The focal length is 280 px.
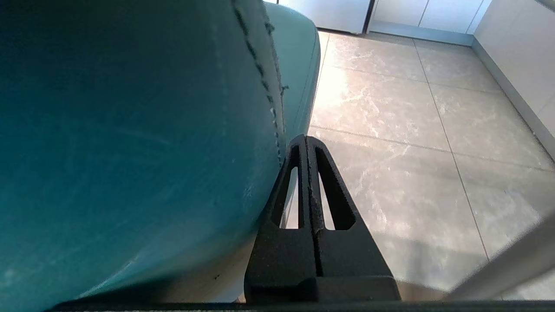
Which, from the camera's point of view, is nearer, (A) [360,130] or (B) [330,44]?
(A) [360,130]

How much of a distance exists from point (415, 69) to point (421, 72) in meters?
0.04

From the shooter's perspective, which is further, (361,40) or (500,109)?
(361,40)

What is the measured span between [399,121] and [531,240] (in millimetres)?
1012

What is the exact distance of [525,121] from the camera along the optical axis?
1.41m

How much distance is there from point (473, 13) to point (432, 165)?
132.8cm

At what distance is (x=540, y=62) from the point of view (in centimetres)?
143.1

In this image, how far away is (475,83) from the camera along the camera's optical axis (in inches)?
64.86

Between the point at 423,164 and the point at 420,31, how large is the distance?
4.306ft

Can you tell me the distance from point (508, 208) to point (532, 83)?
0.89 m

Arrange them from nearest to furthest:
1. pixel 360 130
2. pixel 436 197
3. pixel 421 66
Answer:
1. pixel 436 197
2. pixel 360 130
3. pixel 421 66

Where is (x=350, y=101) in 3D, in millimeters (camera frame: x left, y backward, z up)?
(-362, -1415, 292)

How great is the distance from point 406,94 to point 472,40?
0.86 m

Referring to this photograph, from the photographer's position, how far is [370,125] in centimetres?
127.6

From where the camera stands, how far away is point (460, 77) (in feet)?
5.53

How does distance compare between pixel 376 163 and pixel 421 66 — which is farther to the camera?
pixel 421 66

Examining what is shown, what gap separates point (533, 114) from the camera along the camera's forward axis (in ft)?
4.53

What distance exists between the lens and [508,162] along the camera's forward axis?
116.5 centimetres

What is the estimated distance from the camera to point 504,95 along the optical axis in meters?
1.57

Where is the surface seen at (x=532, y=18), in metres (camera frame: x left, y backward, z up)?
(-1.443, -1.576, 0.801)

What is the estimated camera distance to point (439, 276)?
31.16 inches

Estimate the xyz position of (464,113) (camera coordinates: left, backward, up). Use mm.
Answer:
(-940, -1407, 232)

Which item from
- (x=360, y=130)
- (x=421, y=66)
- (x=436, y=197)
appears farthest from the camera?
(x=421, y=66)
